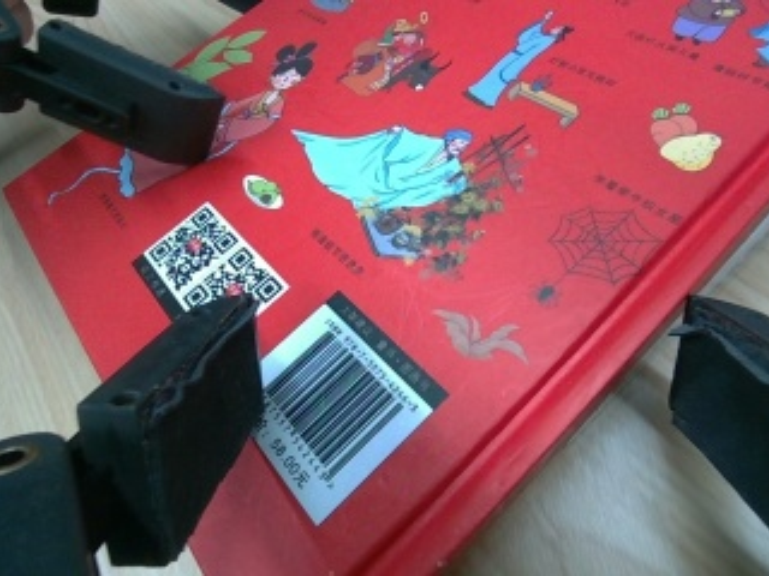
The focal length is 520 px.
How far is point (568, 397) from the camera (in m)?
0.085
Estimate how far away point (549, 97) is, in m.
0.124
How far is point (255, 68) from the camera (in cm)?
17.0
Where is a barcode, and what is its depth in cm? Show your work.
Pixel: (340, 399)
Opposite edges: (300, 433), (364, 368)
Size in pixels = √((364 - 300)² + (433 - 368)²) = 91 px
Real size ≈ 1.6 cm
Distance = focal length · real size / size in pixels = 520 · 1.6 / 91 = 9.1 cm
